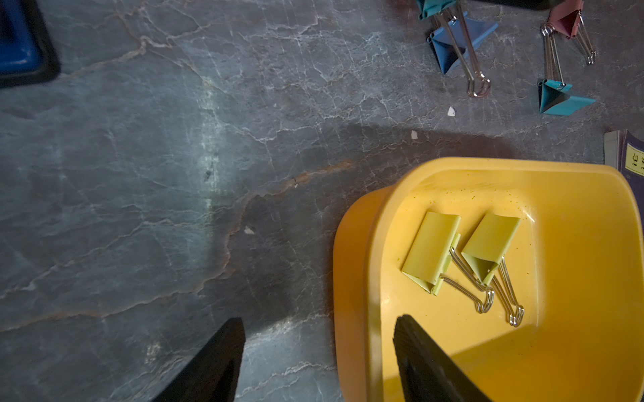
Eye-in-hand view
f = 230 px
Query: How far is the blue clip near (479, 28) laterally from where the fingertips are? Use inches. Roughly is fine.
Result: 5 in right to line up with the blue clip near (479, 28).
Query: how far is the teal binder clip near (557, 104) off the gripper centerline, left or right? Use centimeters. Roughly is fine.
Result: Looks like 25 cm right.
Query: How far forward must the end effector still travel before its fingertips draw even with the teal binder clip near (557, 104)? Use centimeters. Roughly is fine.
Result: About 19 cm, forward only.
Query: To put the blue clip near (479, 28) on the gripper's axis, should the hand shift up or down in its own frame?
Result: For pointing at the blue clip near (479, 28), the required vertical shift in the tool frame is up.
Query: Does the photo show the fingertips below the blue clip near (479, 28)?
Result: Yes.
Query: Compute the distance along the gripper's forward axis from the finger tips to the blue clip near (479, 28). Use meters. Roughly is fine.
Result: Still 0.17 m.
